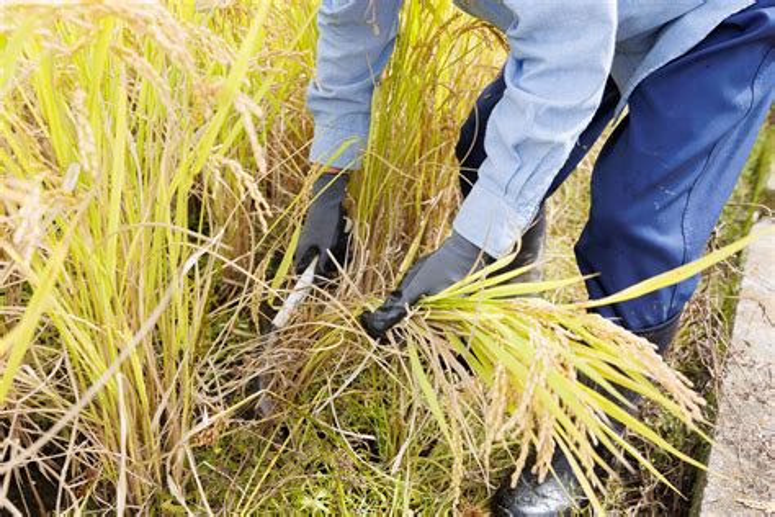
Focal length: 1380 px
(1) Find the distance between the work glove near (425, 282) and the camera.
1. 364 centimetres
2. 168 centimetres
3. 790 centimetres
Solution: 2
